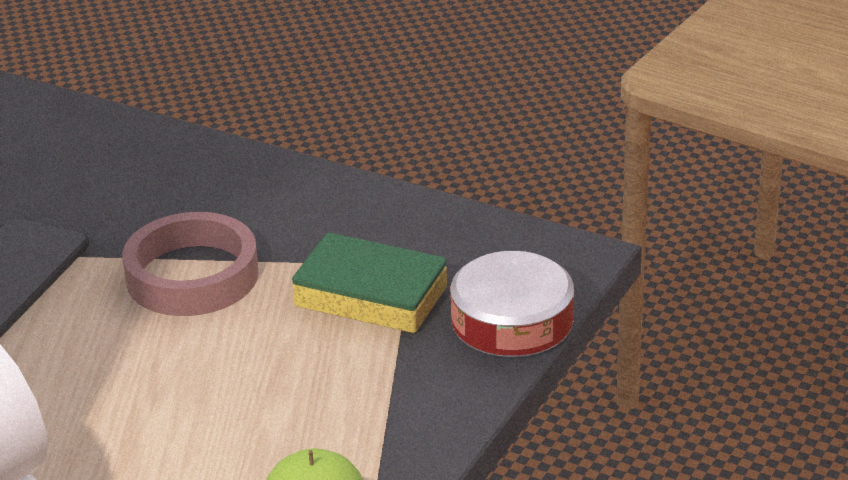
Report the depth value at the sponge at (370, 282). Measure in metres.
Roughly 1.35 m.
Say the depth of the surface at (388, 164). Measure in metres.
Roughly 2.88 m.
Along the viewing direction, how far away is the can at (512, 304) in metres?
Roughly 1.31 m.
